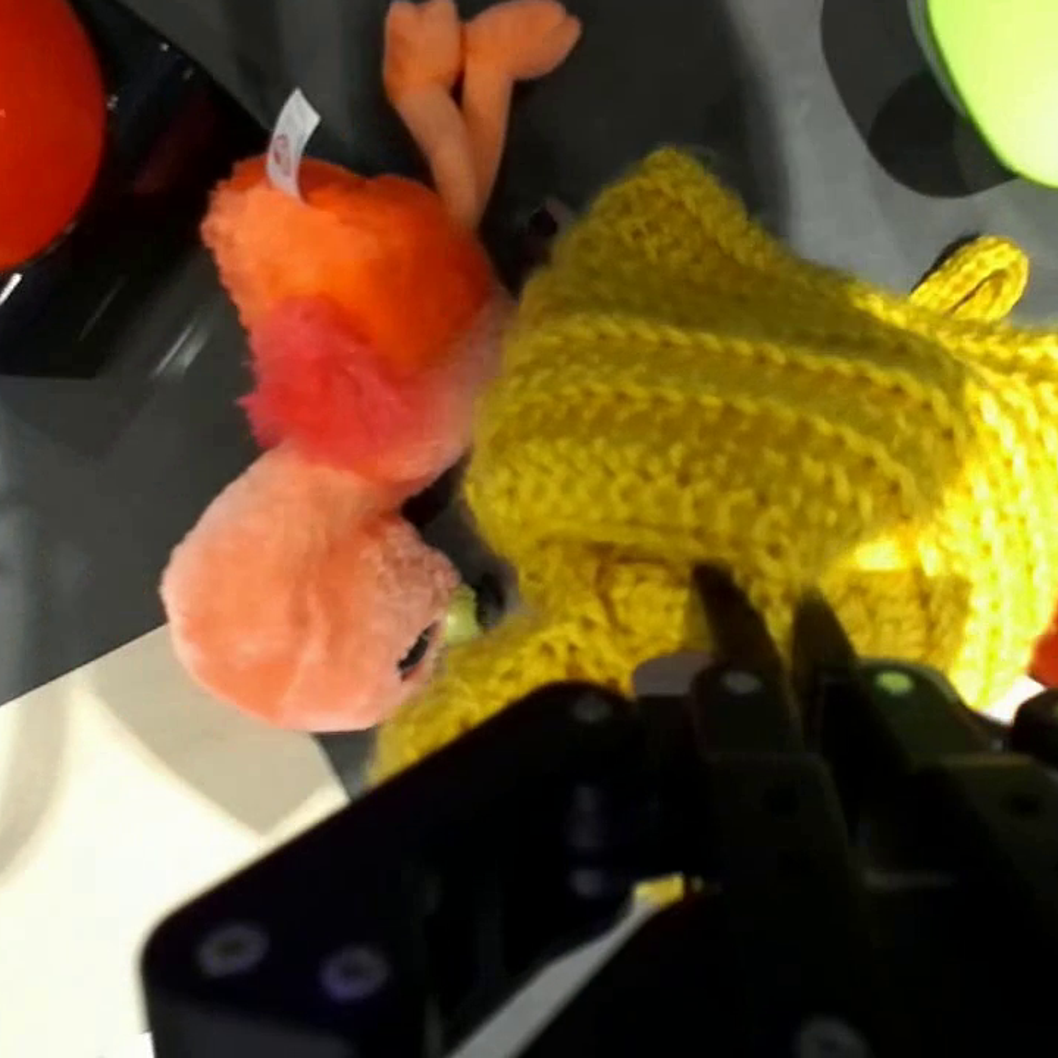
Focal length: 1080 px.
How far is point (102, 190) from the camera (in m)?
0.294
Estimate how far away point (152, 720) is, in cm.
39.3
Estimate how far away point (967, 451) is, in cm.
17.7
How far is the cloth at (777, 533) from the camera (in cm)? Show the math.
Physical span ≈ 10.3 cm
Edges: (476, 440), (1049, 617)
Span in pixels = sqrt((1049 - 476)^2 + (617 - 440)^2) = 600 px
Depth = focal length * physical span / span in pixels = 1080 * 10.3 / 600 = 18.5 cm
